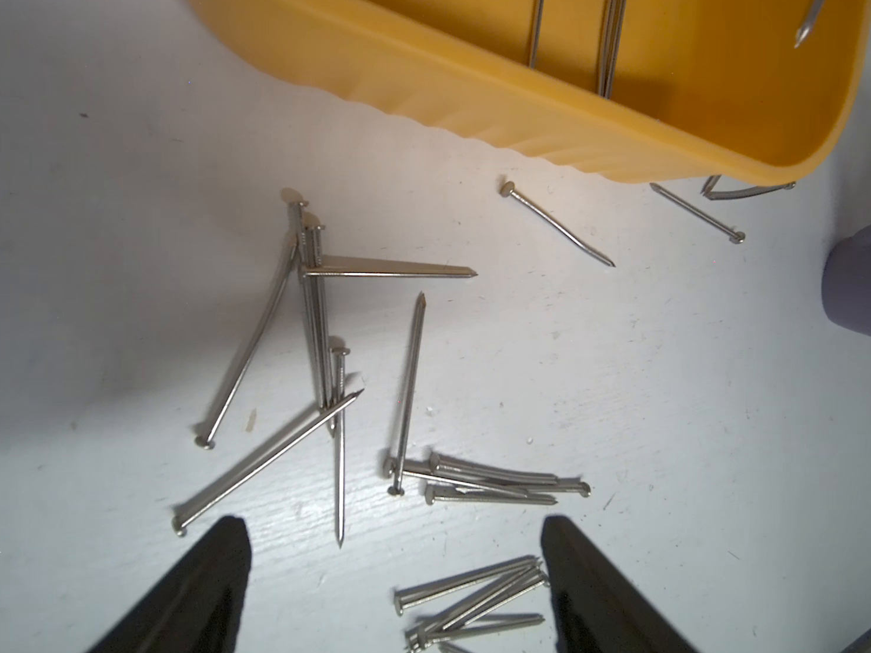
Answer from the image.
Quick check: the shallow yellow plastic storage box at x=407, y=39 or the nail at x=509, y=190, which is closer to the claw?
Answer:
the shallow yellow plastic storage box
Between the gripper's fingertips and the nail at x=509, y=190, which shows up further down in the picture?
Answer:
the gripper's fingertips
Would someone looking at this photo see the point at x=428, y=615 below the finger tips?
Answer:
yes
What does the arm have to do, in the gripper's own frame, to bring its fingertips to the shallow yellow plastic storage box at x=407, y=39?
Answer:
0.1 cm right, then 9.8 cm up, then 3.5 cm forward
